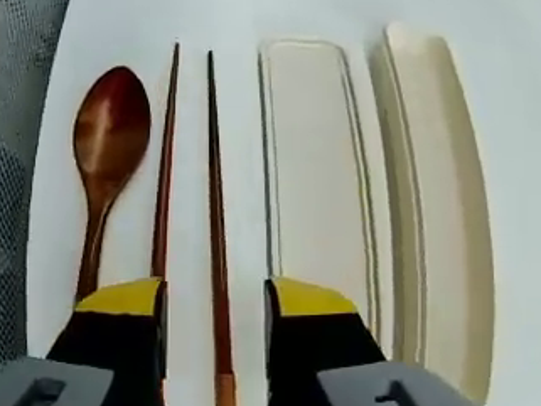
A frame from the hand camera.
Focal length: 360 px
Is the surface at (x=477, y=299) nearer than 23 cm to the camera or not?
Yes

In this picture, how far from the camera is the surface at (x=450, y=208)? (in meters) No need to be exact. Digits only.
0.19

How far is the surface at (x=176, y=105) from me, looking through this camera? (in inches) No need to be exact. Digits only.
7

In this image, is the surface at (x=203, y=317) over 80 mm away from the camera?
Yes

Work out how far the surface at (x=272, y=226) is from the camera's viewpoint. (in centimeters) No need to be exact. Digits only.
18

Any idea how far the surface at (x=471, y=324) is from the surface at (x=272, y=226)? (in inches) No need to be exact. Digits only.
5

